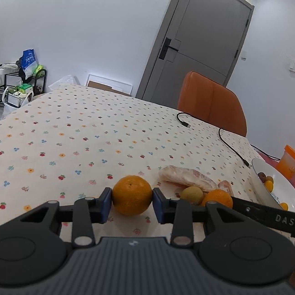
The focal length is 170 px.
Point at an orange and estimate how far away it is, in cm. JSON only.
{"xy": [131, 194], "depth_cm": 13.5}
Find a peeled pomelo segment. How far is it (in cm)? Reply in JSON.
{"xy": [187, 178], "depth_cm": 20.9}
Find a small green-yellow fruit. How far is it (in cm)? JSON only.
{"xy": [192, 195], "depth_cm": 18.3}
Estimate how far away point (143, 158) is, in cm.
25.2
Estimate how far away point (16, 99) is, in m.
1.201
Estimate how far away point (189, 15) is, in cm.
118.1
